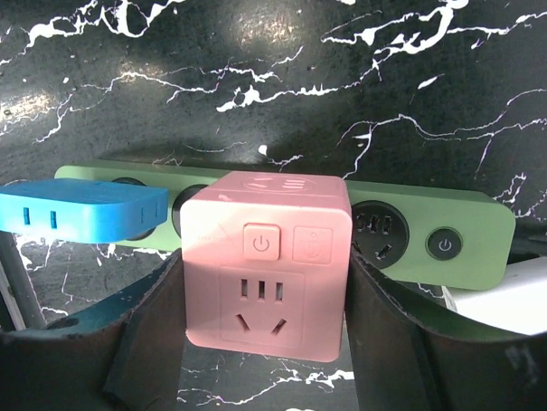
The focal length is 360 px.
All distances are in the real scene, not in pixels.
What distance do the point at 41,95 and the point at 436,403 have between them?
0.265 metres

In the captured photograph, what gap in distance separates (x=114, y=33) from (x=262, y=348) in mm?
196

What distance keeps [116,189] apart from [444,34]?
0.593 ft

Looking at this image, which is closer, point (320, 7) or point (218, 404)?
point (320, 7)

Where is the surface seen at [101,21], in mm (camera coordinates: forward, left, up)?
(209, 102, 109)

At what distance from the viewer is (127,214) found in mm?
146

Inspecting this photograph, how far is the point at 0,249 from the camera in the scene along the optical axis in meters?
0.263

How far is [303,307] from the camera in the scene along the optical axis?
0.404ft

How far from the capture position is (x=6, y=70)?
0.743 ft

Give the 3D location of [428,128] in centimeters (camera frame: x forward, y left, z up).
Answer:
(19.1, -8.3, 4.2)

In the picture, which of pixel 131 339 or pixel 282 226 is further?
pixel 282 226

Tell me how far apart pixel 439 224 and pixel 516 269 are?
2.19 inches

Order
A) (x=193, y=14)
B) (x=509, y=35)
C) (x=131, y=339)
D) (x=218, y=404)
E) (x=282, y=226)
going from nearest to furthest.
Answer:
(x=131, y=339) < (x=282, y=226) < (x=509, y=35) < (x=193, y=14) < (x=218, y=404)

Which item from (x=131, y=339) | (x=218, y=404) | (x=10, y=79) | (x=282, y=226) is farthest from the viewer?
(x=218, y=404)

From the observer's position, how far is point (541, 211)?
7.50 inches

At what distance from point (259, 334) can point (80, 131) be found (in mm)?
182

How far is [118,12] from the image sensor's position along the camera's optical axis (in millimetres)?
206

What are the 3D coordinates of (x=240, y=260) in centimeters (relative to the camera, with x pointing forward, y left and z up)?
(12.3, 1.2, -1.9)

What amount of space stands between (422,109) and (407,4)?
0.173ft

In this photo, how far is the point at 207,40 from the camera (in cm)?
20.1

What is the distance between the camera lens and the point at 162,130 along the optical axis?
0.217 metres

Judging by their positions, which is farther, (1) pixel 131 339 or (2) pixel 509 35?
(2) pixel 509 35

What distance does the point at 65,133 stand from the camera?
9.02 inches
